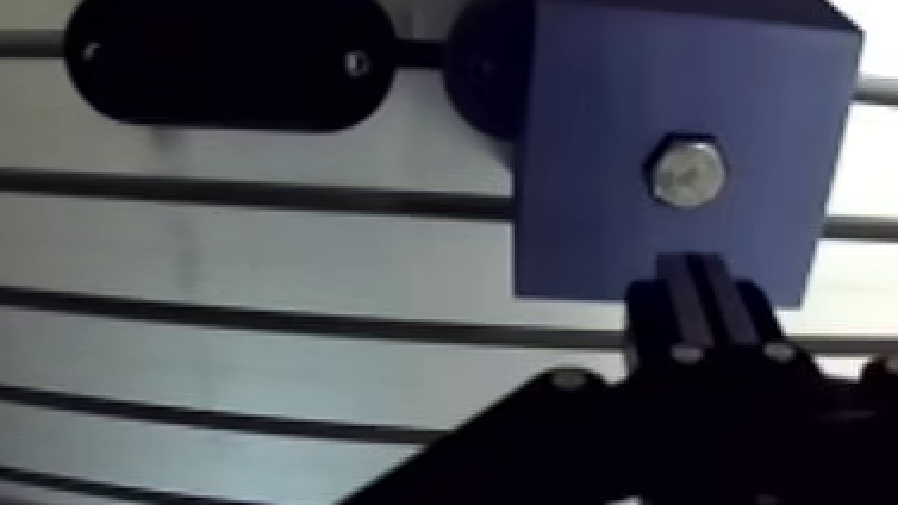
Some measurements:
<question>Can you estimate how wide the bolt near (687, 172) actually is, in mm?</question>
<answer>Maybe 19 mm.</answer>
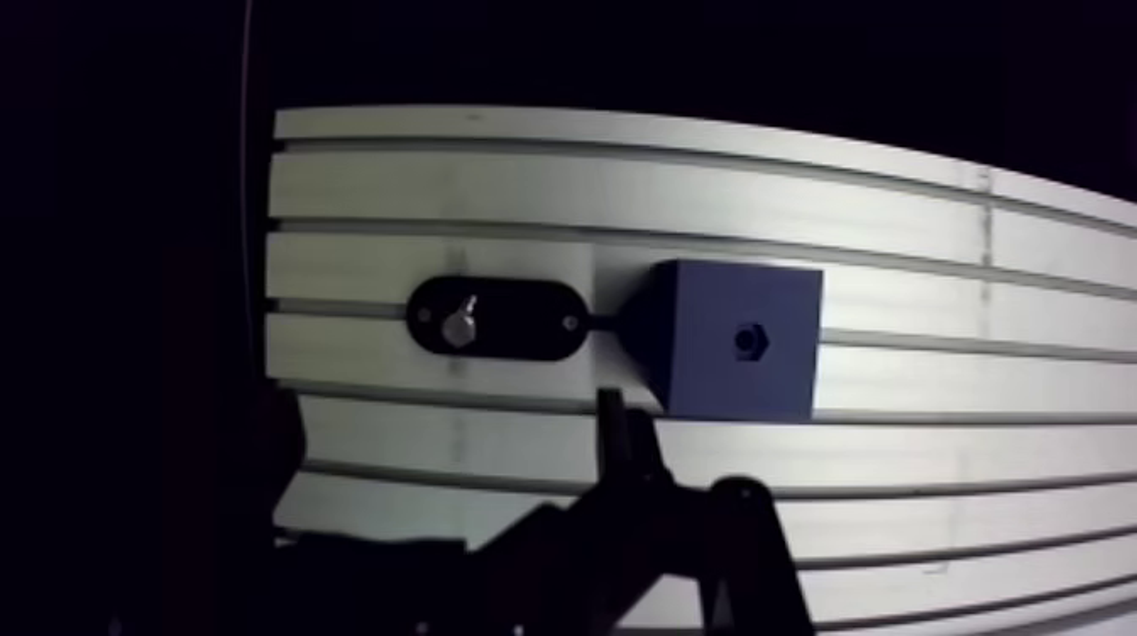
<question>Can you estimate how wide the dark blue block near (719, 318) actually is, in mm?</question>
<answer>Maybe 74 mm.</answer>
